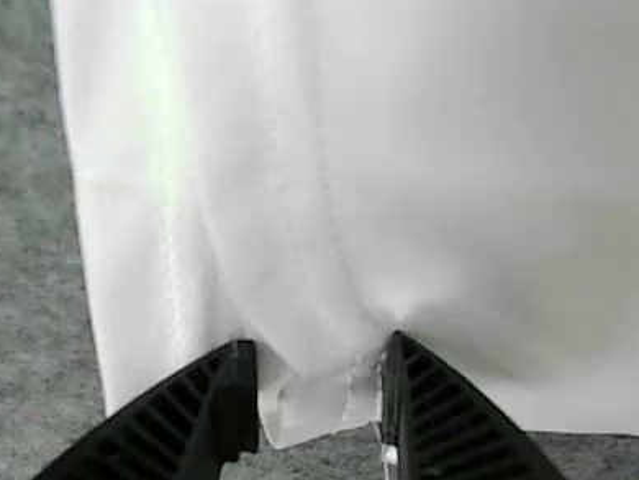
The point at (603, 328) — depth? A rough figure will do.
The camera sees the point at (603, 328) at a depth of 13 centimeters.
What's the depth to the point at (405, 95)? A rough figure will do.
The depth of the point at (405, 95) is 11 centimeters.
Give me the depth of the point at (56, 46). A rough figure will do.
The point at (56, 46) sits 10 centimeters from the camera.
Estimate the true distance between the point at (587, 158) and the point at (405, 95). A rough figure will do.
Going straight from the point at (587, 158) to the point at (405, 95) covers 3 centimeters.
Is the gap between the camera and the point at (587, 158) smaller than 30 centimeters? Write 1 for yes and 0 for no.
1
